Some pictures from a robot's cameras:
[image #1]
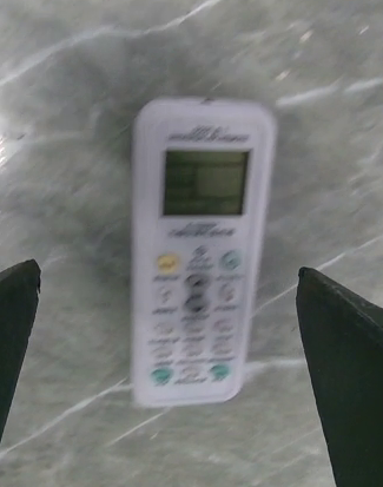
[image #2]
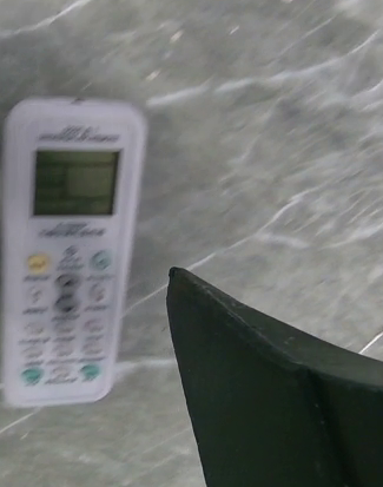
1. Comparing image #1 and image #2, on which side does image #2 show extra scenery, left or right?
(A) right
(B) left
(A) right
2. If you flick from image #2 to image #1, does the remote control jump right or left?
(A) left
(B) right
(B) right
